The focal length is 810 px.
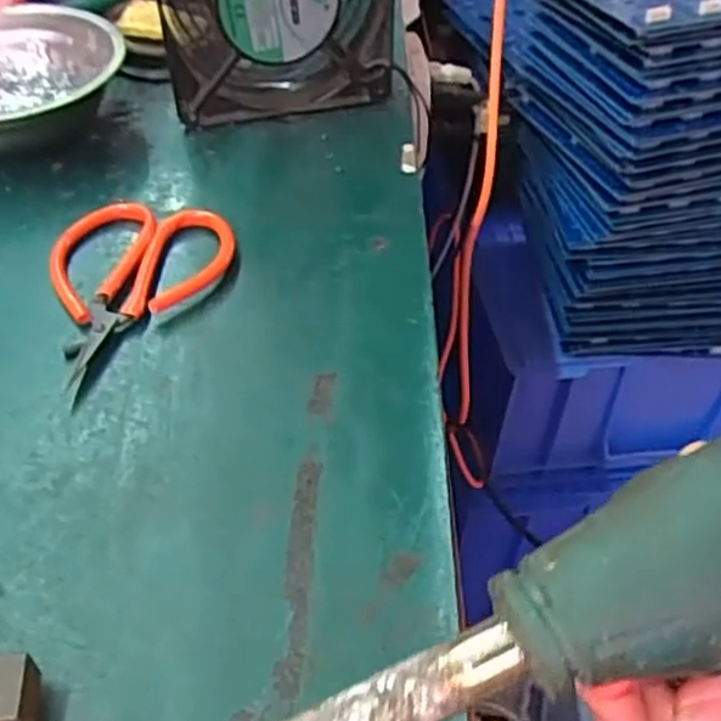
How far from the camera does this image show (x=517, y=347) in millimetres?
773

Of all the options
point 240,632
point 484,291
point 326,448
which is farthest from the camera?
point 484,291

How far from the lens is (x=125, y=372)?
316mm

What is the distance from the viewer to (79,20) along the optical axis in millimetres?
466

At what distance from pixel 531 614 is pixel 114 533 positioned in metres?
0.16

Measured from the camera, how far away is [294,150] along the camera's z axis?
43.8 cm

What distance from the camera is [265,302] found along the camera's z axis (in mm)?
351

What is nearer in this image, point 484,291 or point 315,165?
point 315,165

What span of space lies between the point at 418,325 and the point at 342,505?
0.310 feet

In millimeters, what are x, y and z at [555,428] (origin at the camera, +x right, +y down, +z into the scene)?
(199, 71, 843)

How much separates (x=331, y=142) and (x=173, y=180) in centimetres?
8.7

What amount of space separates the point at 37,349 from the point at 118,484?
0.08 meters

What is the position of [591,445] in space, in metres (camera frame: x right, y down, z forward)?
(0.244, 0.091, 0.872)

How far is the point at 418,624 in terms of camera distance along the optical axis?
0.797 ft

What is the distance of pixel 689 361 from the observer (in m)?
0.79

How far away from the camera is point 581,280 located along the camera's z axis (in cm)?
71.7

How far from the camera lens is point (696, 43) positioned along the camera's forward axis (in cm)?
61.0

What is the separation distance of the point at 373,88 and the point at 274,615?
318 millimetres

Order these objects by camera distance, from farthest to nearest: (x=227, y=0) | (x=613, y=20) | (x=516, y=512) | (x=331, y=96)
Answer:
(x=516, y=512) > (x=613, y=20) > (x=331, y=96) > (x=227, y=0)

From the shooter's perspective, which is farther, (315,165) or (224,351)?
(315,165)

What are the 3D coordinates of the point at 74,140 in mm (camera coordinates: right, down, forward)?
(-153, -118, 433)

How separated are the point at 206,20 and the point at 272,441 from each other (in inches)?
11.25

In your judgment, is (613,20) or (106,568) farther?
(613,20)
